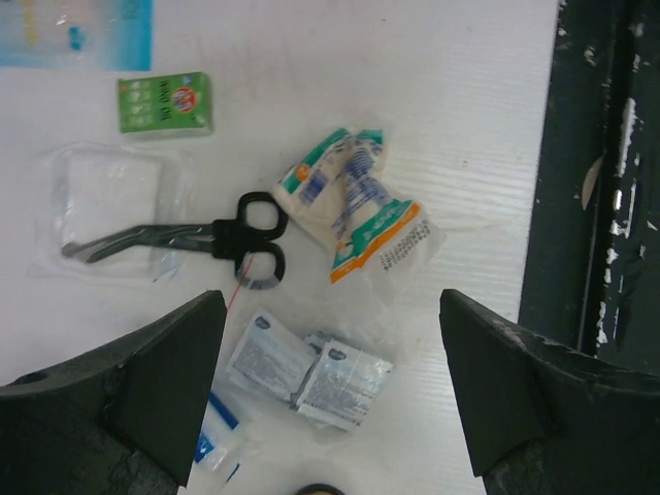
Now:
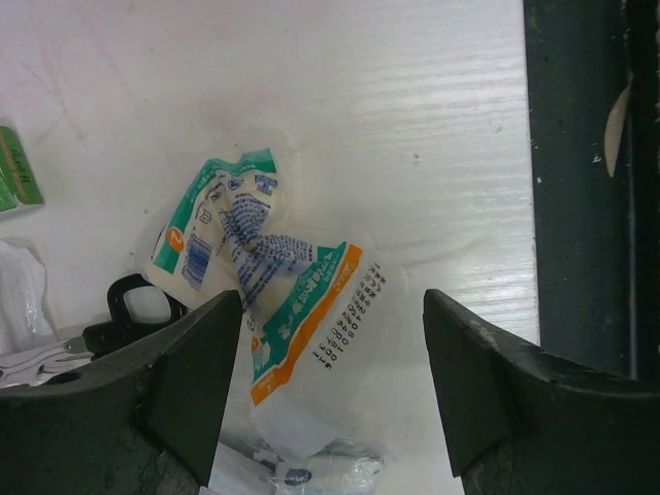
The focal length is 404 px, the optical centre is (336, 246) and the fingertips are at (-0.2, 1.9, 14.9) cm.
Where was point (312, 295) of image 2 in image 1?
[387, 221]
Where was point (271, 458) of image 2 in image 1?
[318, 342]
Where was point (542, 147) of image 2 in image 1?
[544, 181]
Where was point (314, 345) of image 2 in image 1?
[381, 252]
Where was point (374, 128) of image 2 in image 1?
[444, 138]
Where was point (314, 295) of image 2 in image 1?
[388, 221]
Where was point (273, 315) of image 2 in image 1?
[363, 224]
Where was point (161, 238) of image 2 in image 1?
[291, 170]
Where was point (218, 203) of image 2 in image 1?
[339, 154]
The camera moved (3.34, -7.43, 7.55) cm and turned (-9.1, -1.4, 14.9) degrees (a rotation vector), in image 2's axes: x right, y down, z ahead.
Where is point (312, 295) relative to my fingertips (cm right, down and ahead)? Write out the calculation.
In image 1: (387, 221)
Lens distortion: small
Corrected for the turn = (387, 221) rotated by (9.1, 1.4, -14.9) degrees = (382, 142)
Parallax in y = 142 - 295 = -153 px
Pixels from centre = 142 - 246 = -104 px
Depth = (focal length × move down - pixels from centre × move ahead) / parallax = (404 × (-7.43) - (-104) × 7.55) / (-153) = (-3001.72 - (-785.2)) / (-153) = -2216.52 / (-153) = 14.5 cm
Right of the camera = (x - centre x) × depth / focal length = (312 - 336) × 14.5 / 404 = -0.9 cm
Down from the camera = (y - centre y) × depth / focal length = (295 - 246) × 14.5 / 404 = 1.8 cm
From the fingertips = (right, down, depth) - fingertips = (-0.9, 1.8, 14.5) - (-0.2, 1.9, 14.9) = (-0.7, -0.1, -0.4) cm
Between the fingers? yes
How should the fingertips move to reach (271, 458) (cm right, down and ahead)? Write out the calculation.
In image 1: (318, 342)
Lens distortion: small
Corrected for the turn = (318, 342) rotated by (9.1, 1.4, -14.9) degrees = (345, 277)
Parallax in y = 277 - 458 = -181 px
Pixels from centre = 277 - 246 = 31 px
Depth = (focal length × move down - pixels from centre × move ahead) / parallax = (404 × (-7.43) - 31 × 7.55) / (-181) = (-3001.72 - 234.05) / (-181) = -3235.77 / (-181) = 17.9 cm
Right of the camera = (x - centre x) × depth / focal length = (271 - 336) × 17.9 / 404 = -2.9 cm
Down from the camera = (y - centre y) × depth / focal length = (458 - 246) × 17.9 / 404 = 9.4 cm
From the fingertips = (right, down, depth) - fingertips = (-2.9, 9.4, 17.9) - (-0.2, 1.9, 14.9) = (-2.7, 7.5, 3.0) cm
Between the fingers? no
